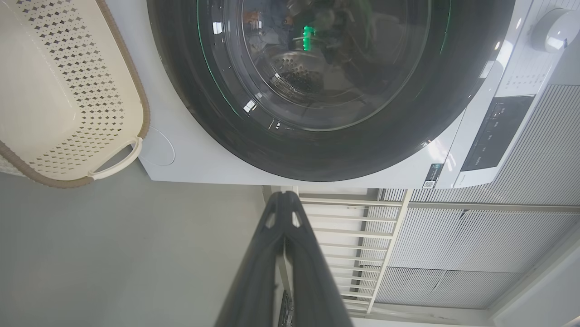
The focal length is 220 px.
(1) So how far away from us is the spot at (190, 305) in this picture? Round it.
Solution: About 73 cm.
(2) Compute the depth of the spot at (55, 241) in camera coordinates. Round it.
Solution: About 35 cm.
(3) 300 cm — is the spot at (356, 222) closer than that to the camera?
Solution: Yes.
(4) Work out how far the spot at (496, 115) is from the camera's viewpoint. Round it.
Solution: About 33 cm.
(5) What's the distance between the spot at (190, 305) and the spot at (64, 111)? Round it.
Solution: About 69 cm.
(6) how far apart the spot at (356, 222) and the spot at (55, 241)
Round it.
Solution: About 179 cm.
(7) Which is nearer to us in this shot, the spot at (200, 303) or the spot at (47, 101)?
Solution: The spot at (47, 101).
